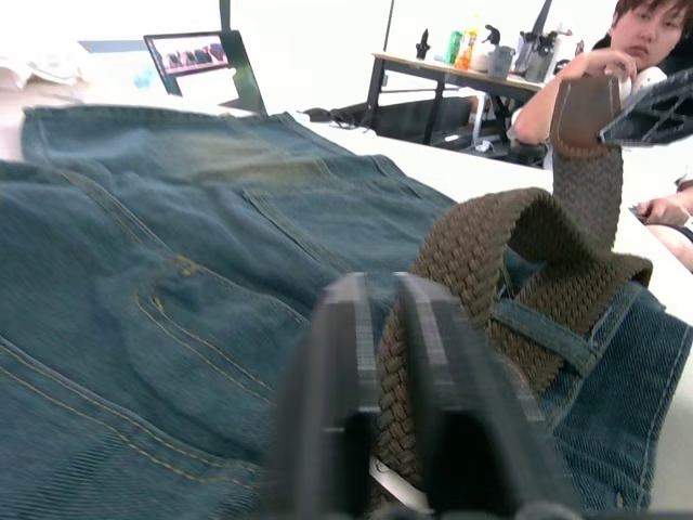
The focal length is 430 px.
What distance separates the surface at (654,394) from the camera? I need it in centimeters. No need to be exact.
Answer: Around 17 centimeters.
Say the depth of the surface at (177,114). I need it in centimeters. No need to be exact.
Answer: It's about 46 centimeters away.
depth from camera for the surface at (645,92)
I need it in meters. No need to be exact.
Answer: Its depth is about 0.20 meters.
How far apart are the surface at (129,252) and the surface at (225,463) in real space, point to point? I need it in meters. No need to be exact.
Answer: About 0.12 meters.
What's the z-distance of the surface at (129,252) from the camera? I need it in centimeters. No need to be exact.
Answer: Somewhere near 21 centimeters.
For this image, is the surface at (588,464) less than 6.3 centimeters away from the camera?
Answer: No.
